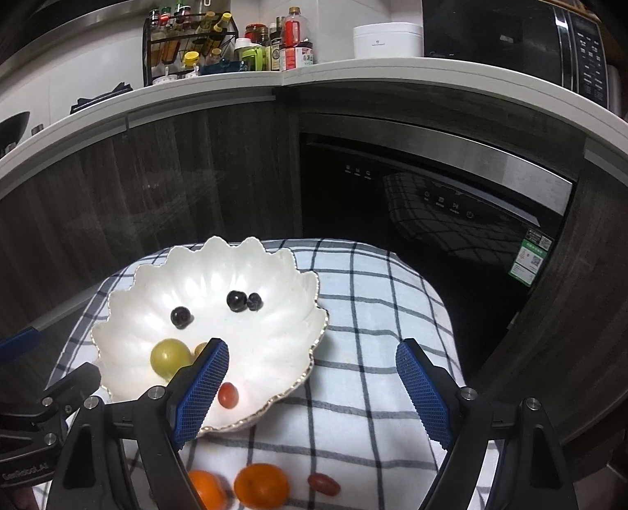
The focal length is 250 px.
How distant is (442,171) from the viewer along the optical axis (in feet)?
1.19

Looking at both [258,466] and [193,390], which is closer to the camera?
[193,390]

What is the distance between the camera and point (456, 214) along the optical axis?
36.6 cm

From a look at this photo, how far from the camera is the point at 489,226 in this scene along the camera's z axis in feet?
1.06

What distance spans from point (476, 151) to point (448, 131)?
0.06 m

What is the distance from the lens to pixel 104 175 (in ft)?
1.22

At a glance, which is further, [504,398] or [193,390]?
[504,398]

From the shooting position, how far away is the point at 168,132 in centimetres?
43.1

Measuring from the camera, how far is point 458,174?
34.0 centimetres

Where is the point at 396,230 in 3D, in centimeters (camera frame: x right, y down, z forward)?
(16.6, -5.1, 48.8)

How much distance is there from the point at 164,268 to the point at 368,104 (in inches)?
17.82

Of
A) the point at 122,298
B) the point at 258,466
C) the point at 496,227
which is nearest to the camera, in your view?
the point at 258,466

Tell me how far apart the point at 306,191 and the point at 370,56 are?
1.556 ft

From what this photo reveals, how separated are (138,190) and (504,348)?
804 millimetres

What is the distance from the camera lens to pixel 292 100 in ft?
1.84

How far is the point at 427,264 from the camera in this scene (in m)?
0.46

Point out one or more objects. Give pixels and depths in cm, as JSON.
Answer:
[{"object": "oblong red fruit", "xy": [324, 483], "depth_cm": 14.4}]

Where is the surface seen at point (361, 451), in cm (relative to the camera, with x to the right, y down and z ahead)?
(4.4, 17.8, 17.7)
